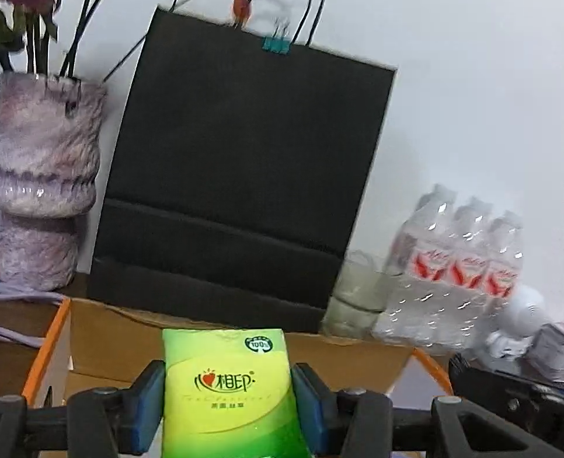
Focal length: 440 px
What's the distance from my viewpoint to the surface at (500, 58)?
21.0 in

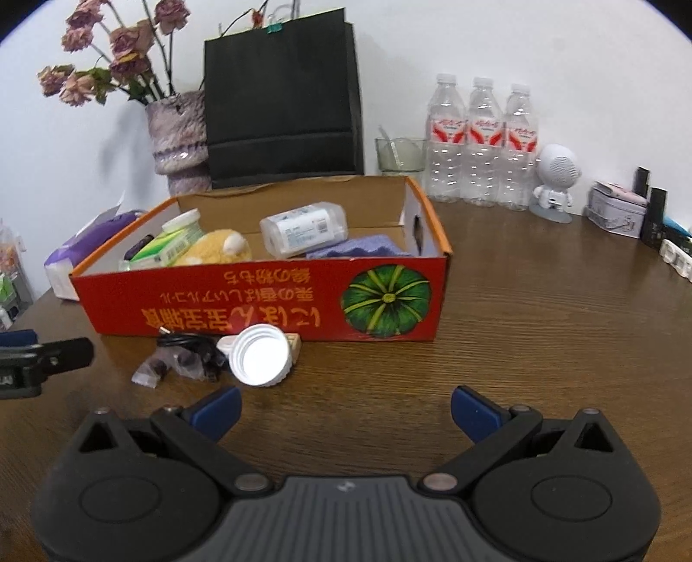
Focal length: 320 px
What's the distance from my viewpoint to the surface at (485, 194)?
19.5 in

